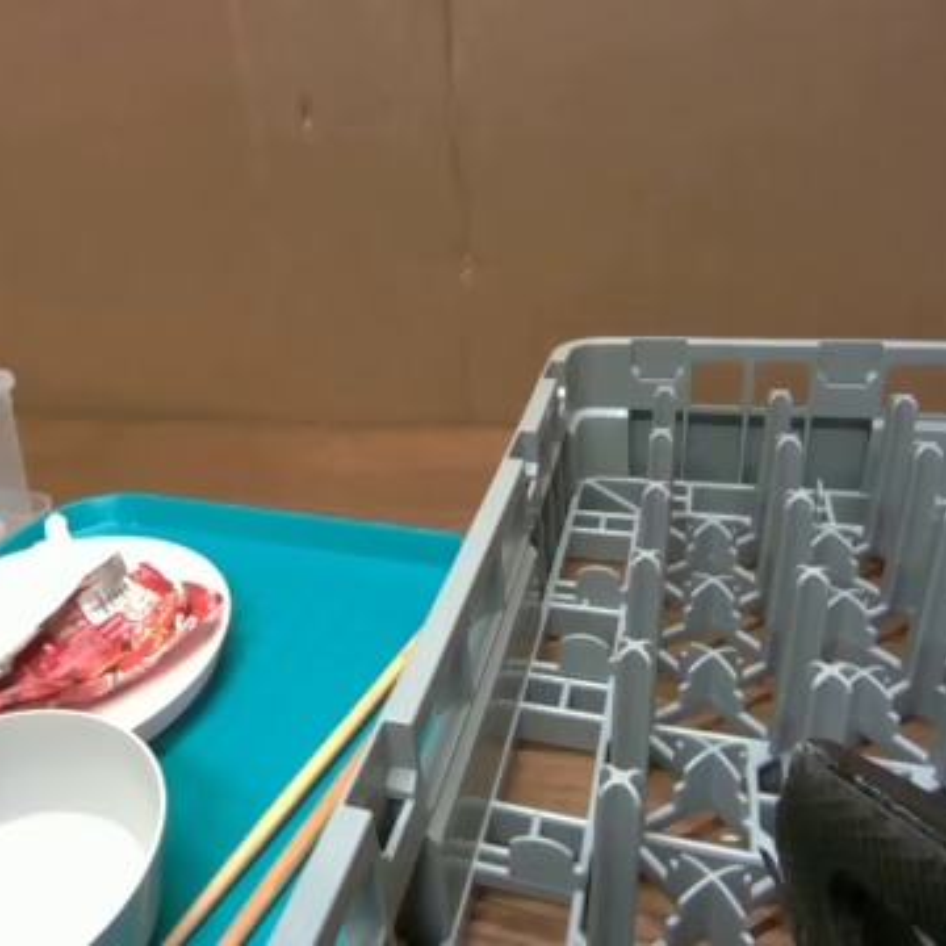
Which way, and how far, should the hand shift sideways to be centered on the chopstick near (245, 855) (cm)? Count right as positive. -4.4
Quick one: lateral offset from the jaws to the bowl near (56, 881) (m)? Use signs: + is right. -0.110
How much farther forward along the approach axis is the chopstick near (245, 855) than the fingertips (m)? 0.144
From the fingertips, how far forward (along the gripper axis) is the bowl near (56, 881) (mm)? 138
